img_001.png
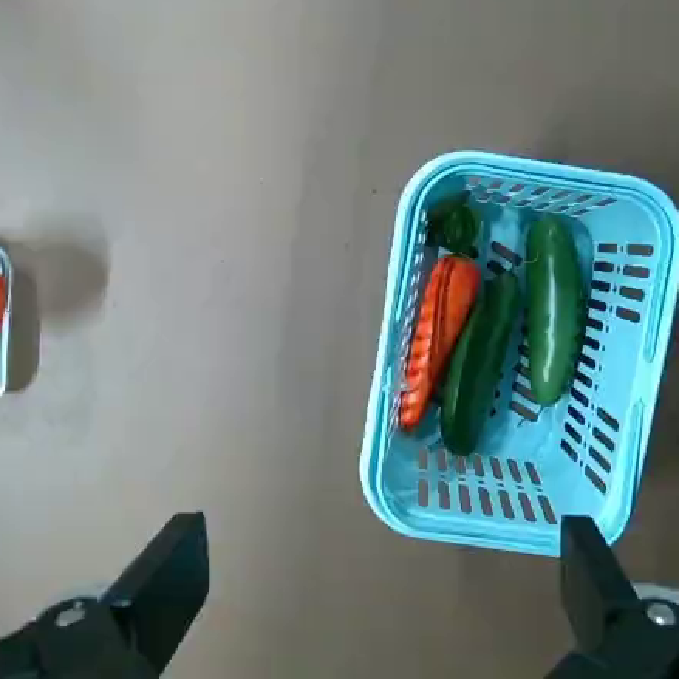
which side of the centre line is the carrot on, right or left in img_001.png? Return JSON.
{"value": "right"}
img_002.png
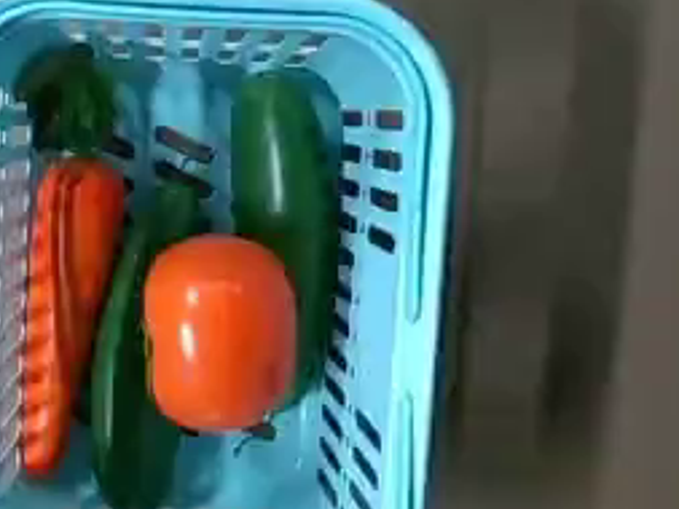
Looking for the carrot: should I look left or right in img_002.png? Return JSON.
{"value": "left"}
